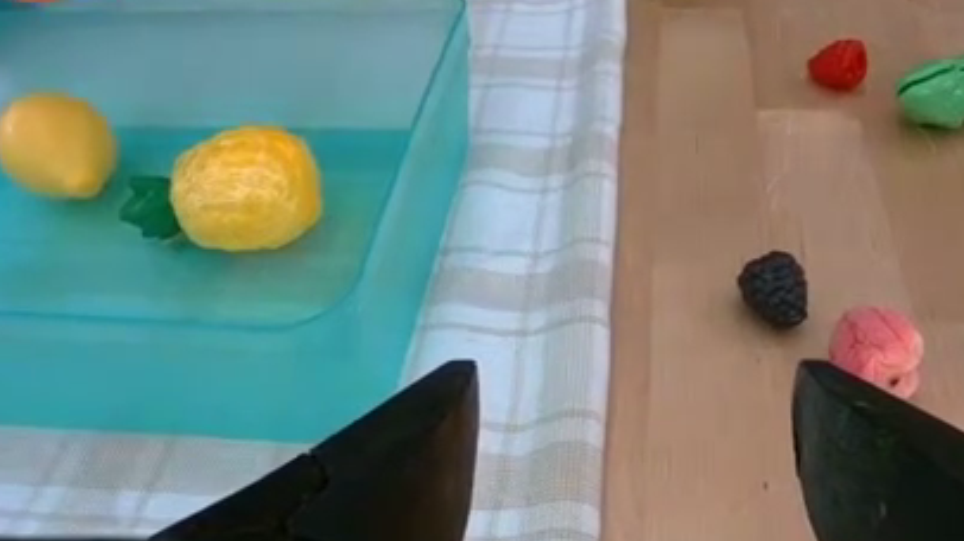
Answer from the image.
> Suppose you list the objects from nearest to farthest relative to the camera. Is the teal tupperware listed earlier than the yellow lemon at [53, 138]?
yes
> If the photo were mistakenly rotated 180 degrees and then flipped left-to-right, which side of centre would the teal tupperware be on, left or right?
left
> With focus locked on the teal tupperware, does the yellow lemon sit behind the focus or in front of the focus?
behind the focus
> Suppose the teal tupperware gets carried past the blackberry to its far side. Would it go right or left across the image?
right
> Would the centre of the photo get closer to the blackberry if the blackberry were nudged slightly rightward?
no
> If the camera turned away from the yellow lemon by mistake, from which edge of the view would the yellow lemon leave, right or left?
left
